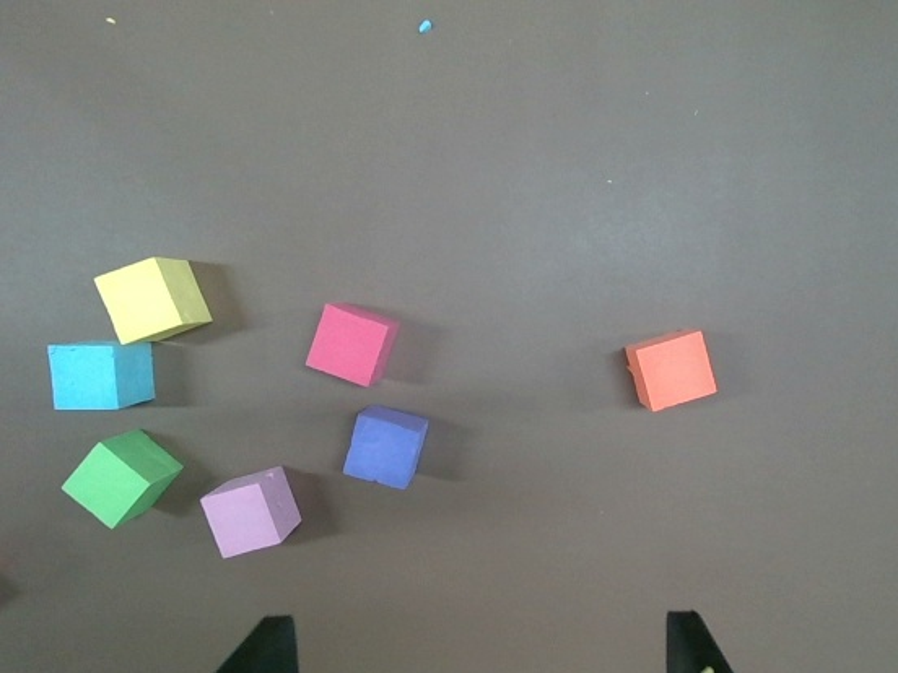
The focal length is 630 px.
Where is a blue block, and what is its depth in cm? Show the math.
Location: (387, 438)
Edges: (351, 437), (419, 455)
Span in the image = sqrt((419 - 351)**2 + (455 - 437)**2) = 70 px
Physical span ~ 6.4 cm
Distance = focal length * physical span / span in the image = 630 * 6.4 / 70 = 57.6 cm
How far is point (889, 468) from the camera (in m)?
0.641
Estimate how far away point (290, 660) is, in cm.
14.9
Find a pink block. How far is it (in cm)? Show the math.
Location: (352, 342)
Edges: (316, 332), (388, 356)
Span in the image = sqrt((388 - 316)**2 + (356 - 332)**2) = 76 px
Physical span ~ 6.7 cm
Distance = focal length * physical span / span in the image = 630 * 6.7 / 76 = 55.5 cm
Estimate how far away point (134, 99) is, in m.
0.587
